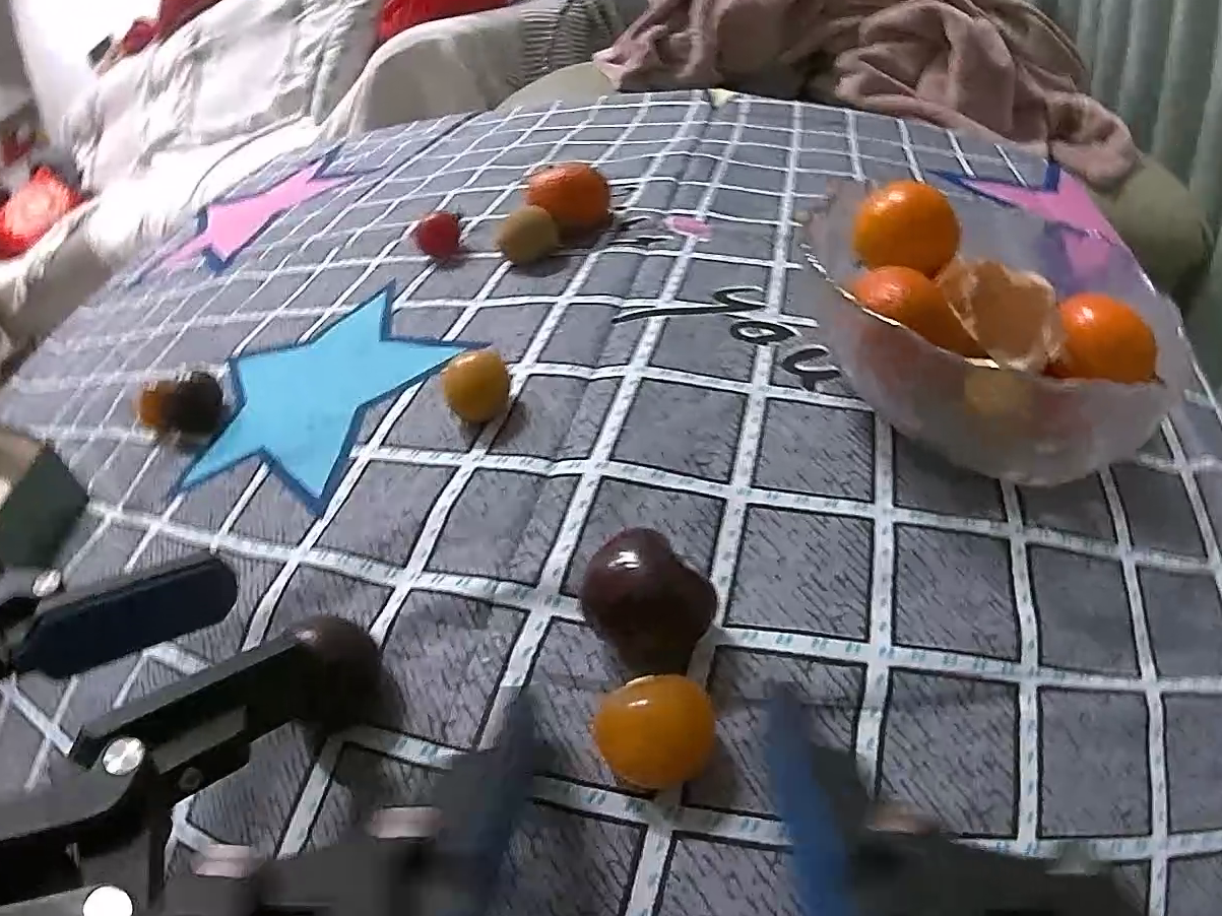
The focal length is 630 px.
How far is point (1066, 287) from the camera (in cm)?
16.7
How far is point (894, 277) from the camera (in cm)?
14.9
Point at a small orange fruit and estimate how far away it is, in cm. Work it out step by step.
Position in the image: (654, 729)
Edge pixels: (592, 733), (715, 733)
Apparent size = 715 - 592 = 123 px
Physical size ≈ 2.3 cm
Depth = focal length × physical size / apparent size = 630 × 2.3 / 123 = 11.8 cm
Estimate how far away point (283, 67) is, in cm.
112.8
